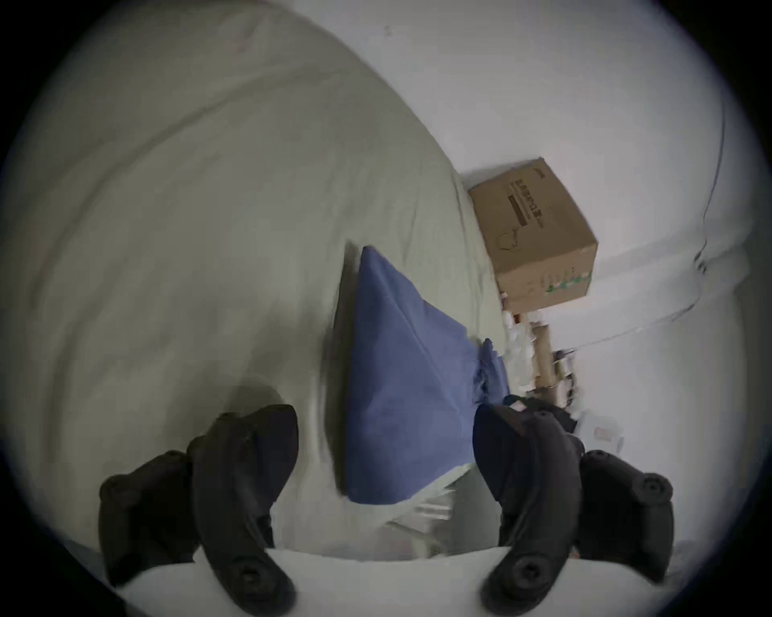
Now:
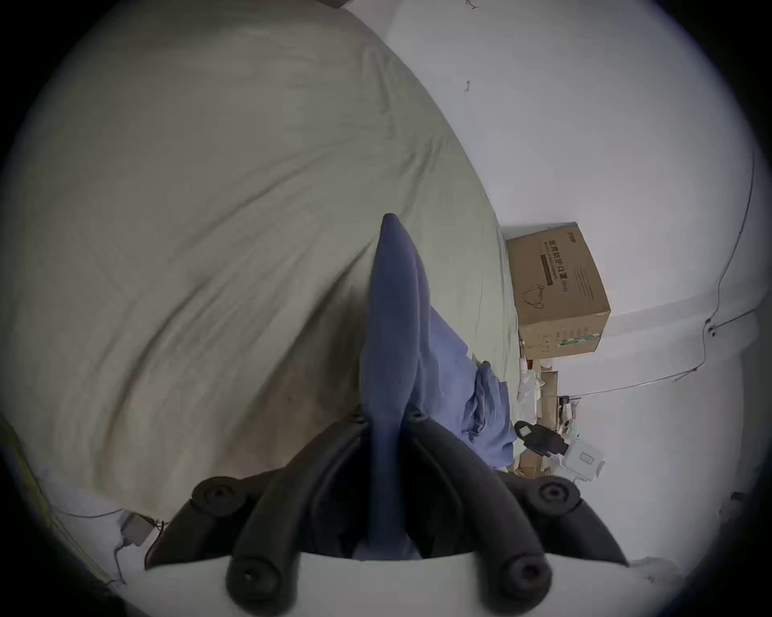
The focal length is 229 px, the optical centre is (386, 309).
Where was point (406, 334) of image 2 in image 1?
moved
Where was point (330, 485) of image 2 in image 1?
on the gripper
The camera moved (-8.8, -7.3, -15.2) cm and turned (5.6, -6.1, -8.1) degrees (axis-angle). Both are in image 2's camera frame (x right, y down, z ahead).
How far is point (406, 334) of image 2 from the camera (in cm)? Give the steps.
Same point in image 1: it moved, so can't triangulate
Depth ≈ 10.7 cm
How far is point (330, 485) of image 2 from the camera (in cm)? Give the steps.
Same point in image 1: it moves with the camera, so can't triangulate
Depth ≈ 5.5 cm
